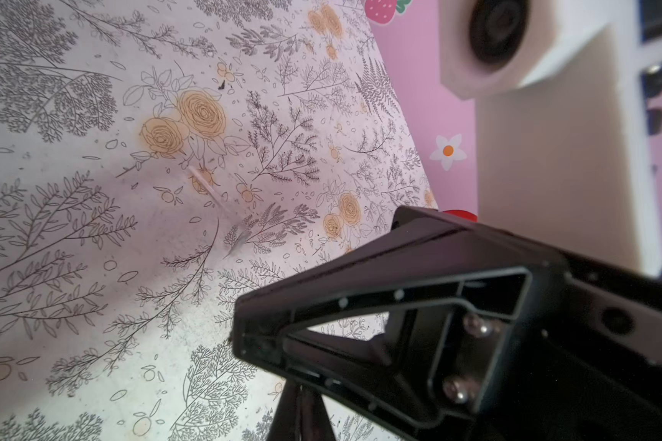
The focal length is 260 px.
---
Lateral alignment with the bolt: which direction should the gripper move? right
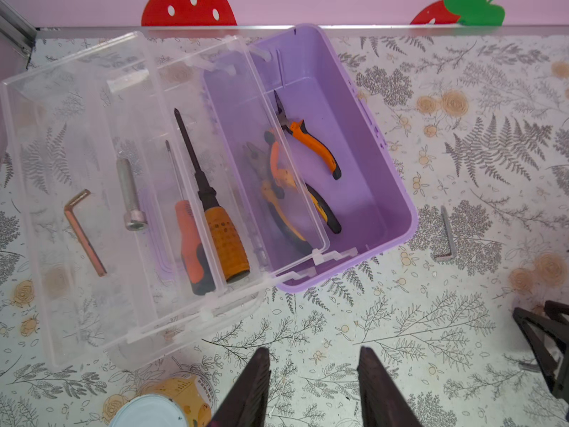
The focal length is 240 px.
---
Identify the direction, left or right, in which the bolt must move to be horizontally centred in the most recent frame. right
